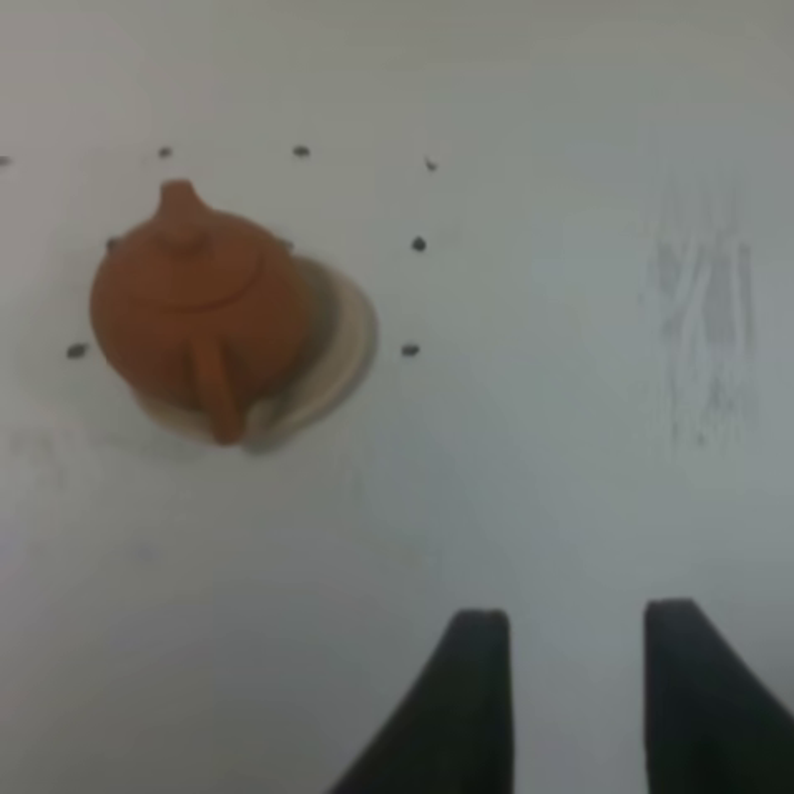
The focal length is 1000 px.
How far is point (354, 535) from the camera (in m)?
0.409
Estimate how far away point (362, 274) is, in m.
0.502
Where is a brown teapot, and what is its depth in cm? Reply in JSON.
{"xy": [201, 308], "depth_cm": 39.9}
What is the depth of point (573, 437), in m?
0.433
